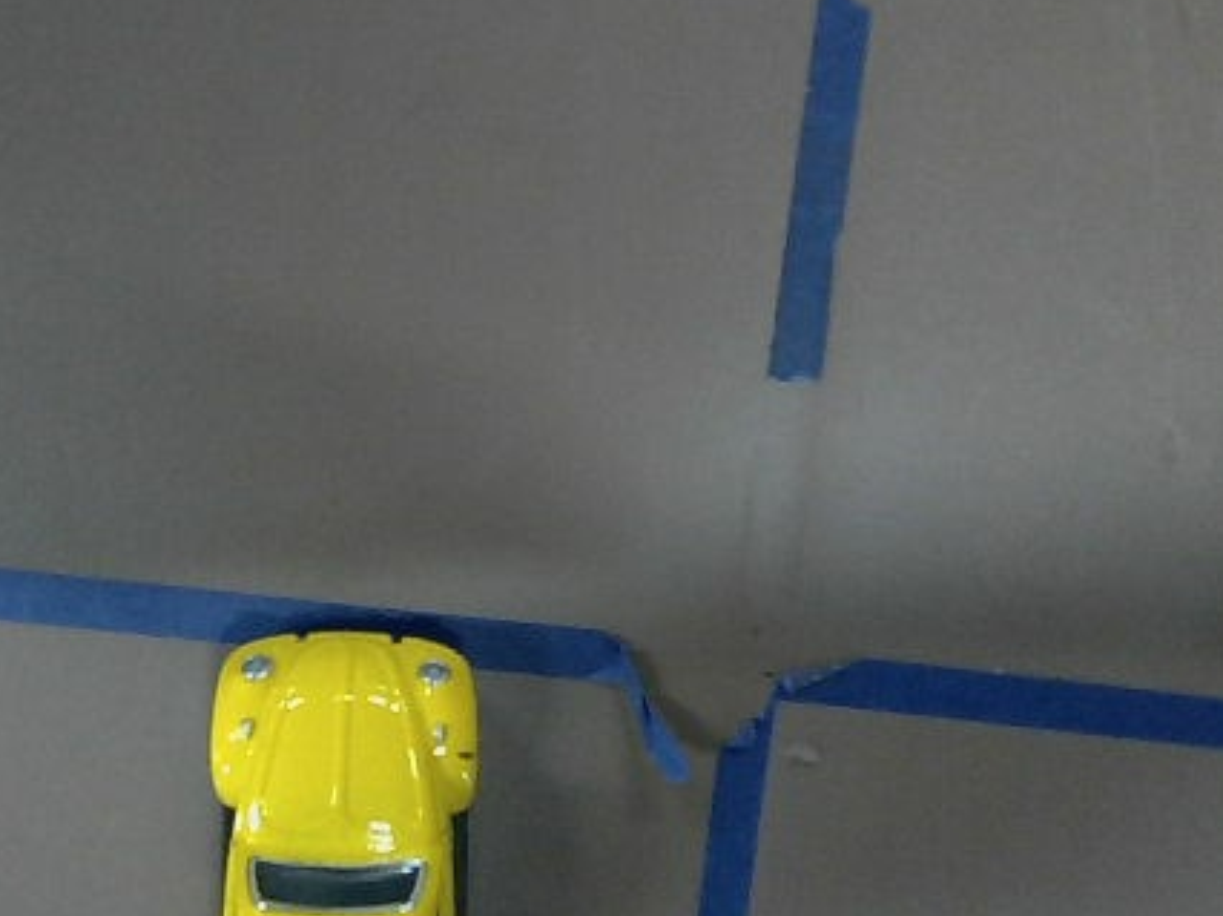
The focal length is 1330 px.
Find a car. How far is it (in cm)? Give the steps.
Location: (343, 727)
Edges: (225, 913), (463, 913)
Size in pixels = 463 - 225 = 238 px
Real size ≈ 4.3 cm
Distance from the camera = focal length · real size / size in pixels = 1330 · 4.3 / 238 = 24.0 cm
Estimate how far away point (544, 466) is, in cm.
25.1
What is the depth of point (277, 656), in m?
0.240
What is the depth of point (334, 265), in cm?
24.6
